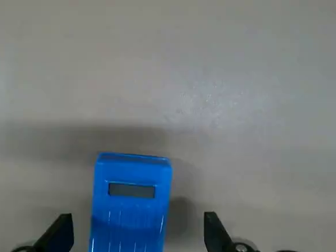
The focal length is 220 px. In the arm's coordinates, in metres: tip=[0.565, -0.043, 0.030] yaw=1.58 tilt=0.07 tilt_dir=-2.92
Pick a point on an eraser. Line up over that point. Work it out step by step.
Eraser: pixel (130, 213)
Spot straight below the gripper: (140, 214)
Offset right in the picture: about -0.006 m
Offset up in the picture: about 0.004 m
Picture right, in the arm's axes = (cos(yaw), sin(yaw)) = (cos(1.58), sin(1.58)) = (-0.009, 1.000)
Picture up, in the arm's axes = (-sin(yaw), cos(yaw)) = (-1.000, -0.009)
Move = offset right * picture right + offset up * picture up = -0.006 * (-0.009, 1.000) + 0.004 * (-1.000, -0.009) = (-0.004, -0.006) m
Goal = tip + move = (0.565, -0.043) + (-0.004, -0.006) = (0.561, -0.049) m
Distance to move = sqrt((-0.004)^2 + (-0.006)^2) = 0.007 m
Lined up already (within 0.02 m)? 0.007 < 0.02, so yes
